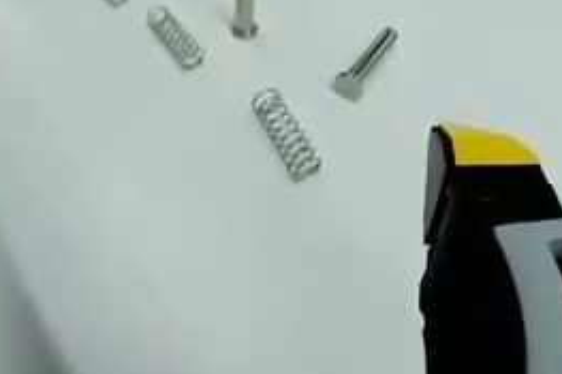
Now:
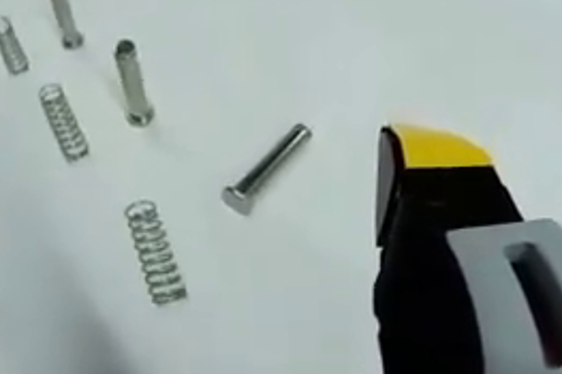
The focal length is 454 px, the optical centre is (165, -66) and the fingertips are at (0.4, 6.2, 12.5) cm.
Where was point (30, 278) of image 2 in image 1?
[160, 175]
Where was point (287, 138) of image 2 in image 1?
[380, 37]
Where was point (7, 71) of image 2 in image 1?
[106, 3]
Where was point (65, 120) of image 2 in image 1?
[177, 35]
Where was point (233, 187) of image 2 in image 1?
[347, 72]
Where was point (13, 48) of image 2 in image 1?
out of view
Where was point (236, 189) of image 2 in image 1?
[349, 74]
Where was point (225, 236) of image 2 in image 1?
[342, 119]
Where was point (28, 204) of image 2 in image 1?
[144, 110]
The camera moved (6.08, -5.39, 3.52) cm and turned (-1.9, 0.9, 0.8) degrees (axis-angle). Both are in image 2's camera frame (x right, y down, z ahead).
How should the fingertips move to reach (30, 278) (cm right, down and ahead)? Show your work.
Same point in image 1: (160, 175)
Lens distortion: too large to triangulate
Estimated depth: about 16.1 cm
Right of the camera: about -6.3 cm
Down from the camera: about 16.2 cm
From the fingertips = (right, down, depth) - fingertips = (-6.3, 16.2, 16.1) - (0.4, 6.2, 12.5) = (-6.7, 10.0, 3.6) cm
Is that point where the fingertips would close? no
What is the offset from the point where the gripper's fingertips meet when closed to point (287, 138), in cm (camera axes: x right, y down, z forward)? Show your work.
Same point in image 1: (380, 37)
Lens distortion: too large to triangulate
Estimated depth: about 21.5 cm
Right of the camera: about 6.4 cm
Down from the camera: about 10.7 cm
From the fingertips = (right, down, depth) - fingertips = (6.4, 10.7, 21.5) - (0.4, 6.2, 12.5) = (6.0, 4.5, 9.0) cm
Is that point where the fingertips would close? no
